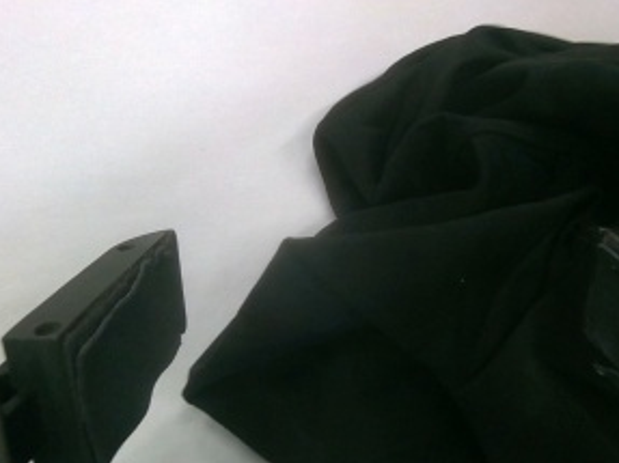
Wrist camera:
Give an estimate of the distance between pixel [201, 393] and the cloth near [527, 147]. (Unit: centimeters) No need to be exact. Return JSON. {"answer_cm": 13}
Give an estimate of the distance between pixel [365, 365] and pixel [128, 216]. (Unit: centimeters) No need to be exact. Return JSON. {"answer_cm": 10}
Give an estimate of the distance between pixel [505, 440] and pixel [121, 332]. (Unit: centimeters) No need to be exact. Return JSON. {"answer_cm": 10}
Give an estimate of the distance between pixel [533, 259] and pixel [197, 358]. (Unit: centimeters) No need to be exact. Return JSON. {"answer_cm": 11}
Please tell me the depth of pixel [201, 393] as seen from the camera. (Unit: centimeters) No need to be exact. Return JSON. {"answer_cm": 13}
